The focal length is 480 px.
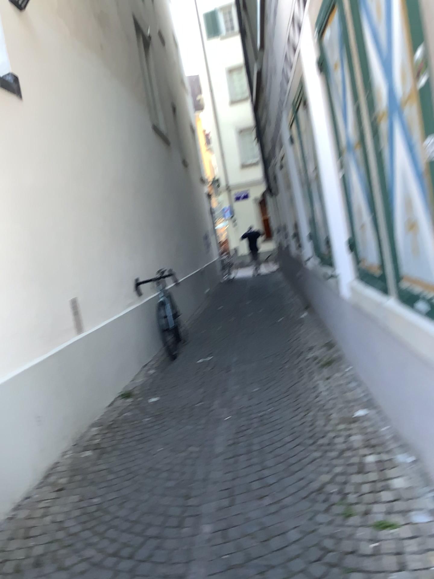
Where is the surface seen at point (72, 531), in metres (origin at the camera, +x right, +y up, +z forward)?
(-0.67, -1.17, 2.26)

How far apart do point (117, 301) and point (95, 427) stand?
1696 mm

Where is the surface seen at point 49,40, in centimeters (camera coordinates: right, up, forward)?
(-145, 212, 420)

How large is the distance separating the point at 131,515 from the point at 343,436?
4.02 ft

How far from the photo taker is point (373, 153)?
2064mm

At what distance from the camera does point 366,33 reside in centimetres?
182

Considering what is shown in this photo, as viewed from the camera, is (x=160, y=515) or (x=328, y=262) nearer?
(x=160, y=515)

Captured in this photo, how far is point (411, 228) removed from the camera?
69.7 inches

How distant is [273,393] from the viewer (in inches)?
148

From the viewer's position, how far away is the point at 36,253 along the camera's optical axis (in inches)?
131

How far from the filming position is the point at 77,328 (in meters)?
3.85

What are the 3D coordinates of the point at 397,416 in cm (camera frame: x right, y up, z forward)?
(96, -70, 253)

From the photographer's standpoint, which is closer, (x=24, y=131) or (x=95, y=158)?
(x=24, y=131)

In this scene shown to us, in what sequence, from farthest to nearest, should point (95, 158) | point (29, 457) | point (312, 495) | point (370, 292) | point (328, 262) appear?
point (95, 158) → point (328, 262) → point (29, 457) → point (370, 292) → point (312, 495)

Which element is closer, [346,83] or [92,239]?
[346,83]

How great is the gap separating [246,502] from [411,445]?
84 centimetres

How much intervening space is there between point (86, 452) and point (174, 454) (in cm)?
61

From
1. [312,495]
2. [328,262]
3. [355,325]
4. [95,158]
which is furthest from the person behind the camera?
[95,158]

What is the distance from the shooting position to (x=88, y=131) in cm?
482

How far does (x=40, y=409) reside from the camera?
2984 millimetres

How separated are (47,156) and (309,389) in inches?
108

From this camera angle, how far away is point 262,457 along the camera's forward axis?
2.71 metres

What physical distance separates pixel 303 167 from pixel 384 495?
3.17m
